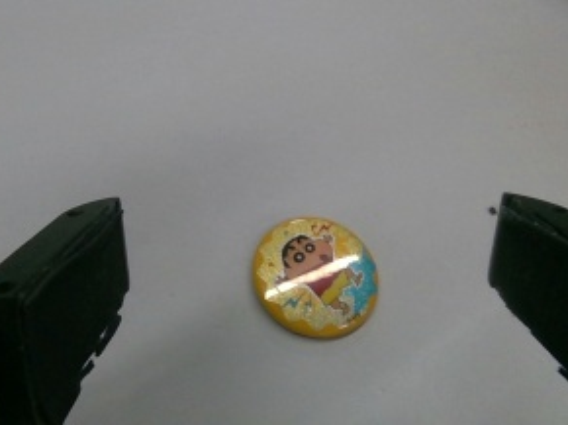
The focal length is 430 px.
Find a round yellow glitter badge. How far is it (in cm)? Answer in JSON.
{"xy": [314, 271], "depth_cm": 14.7}
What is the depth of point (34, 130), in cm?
18.3
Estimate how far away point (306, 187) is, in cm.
17.8
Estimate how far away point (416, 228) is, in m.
0.170
